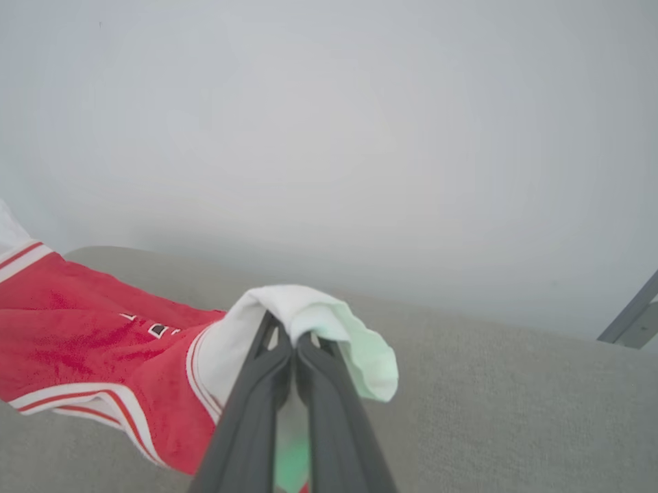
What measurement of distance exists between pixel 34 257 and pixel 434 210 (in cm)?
48.3

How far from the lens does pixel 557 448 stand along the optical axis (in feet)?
1.12

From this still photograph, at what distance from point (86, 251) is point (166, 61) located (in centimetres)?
39.4

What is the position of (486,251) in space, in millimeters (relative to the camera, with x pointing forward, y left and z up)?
(548, -237, -8)

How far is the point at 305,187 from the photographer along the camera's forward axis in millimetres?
548

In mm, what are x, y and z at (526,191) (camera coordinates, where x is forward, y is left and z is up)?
(466, -251, 71)

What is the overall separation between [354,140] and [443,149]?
0.12 metres

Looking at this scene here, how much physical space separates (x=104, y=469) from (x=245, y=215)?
430mm

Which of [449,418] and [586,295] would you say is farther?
[586,295]

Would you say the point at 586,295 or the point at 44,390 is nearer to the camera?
the point at 44,390

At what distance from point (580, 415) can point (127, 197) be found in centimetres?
80.8

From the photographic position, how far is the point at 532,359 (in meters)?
0.42

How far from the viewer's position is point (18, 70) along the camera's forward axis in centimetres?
51.7

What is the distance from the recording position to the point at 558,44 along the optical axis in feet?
1.15

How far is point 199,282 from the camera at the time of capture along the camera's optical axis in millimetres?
520

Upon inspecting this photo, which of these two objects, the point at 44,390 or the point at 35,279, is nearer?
the point at 44,390

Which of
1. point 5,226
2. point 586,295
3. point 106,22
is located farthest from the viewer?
point 586,295

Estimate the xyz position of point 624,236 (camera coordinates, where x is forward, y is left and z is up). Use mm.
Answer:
(477, -380, 13)

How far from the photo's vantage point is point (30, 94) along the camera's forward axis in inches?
21.69

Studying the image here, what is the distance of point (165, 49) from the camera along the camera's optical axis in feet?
1.43

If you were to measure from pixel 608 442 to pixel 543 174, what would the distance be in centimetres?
29.5

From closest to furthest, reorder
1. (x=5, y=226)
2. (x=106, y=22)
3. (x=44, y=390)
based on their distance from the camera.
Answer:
1. (x=44, y=390)
2. (x=5, y=226)
3. (x=106, y=22)

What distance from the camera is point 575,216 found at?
474 millimetres
